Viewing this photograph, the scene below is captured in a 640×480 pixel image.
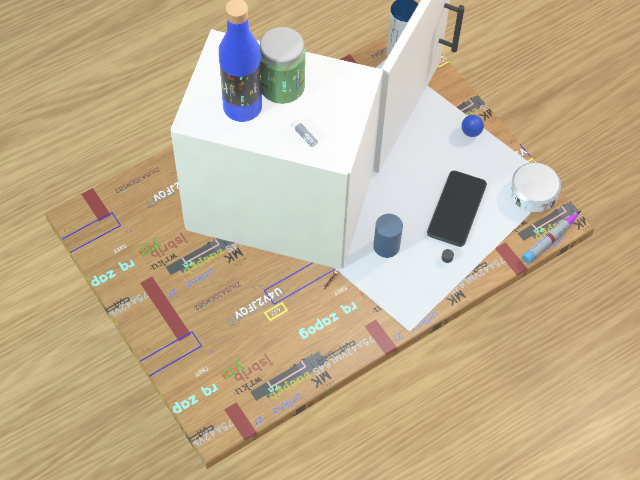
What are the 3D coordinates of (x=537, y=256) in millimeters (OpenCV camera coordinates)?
(366, 28, 2202)

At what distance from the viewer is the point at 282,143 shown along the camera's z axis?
1.96 m

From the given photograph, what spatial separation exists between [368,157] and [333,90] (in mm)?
175

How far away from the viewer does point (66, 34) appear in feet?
11.16

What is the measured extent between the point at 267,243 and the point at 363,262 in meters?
0.17

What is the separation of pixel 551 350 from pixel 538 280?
0.593 feet

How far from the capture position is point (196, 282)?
2.18 meters

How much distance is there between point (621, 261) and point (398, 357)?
1.948ft

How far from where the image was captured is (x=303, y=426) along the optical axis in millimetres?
2882

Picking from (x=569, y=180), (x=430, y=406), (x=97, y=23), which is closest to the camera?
(x=430, y=406)

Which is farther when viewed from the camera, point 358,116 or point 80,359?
point 80,359

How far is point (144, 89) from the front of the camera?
3.32 m

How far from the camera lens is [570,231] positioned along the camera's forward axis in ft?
7.34

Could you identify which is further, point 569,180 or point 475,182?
point 569,180

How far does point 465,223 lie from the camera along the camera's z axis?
7.315ft

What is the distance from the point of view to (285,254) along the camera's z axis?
219.9 centimetres

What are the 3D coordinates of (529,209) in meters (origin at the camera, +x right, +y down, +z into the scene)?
(0.360, -0.052, 2.242)

